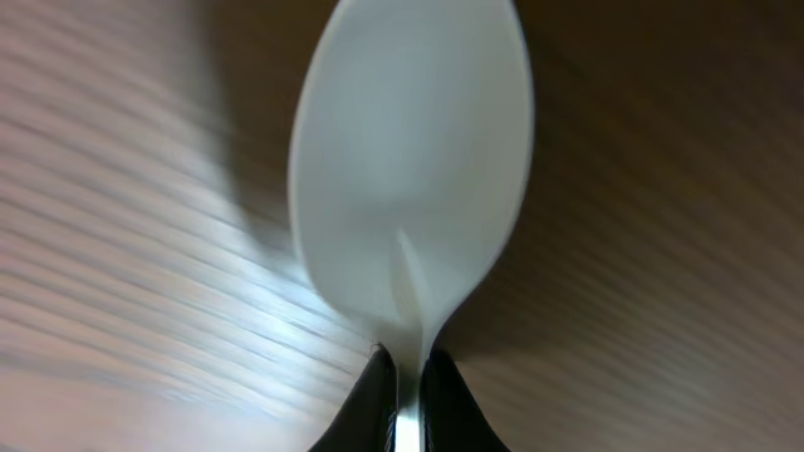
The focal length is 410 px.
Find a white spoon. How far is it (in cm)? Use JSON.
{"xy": [411, 146], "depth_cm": 6.7}
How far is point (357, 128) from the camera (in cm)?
6.5
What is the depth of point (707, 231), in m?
0.081
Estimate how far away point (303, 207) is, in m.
0.073
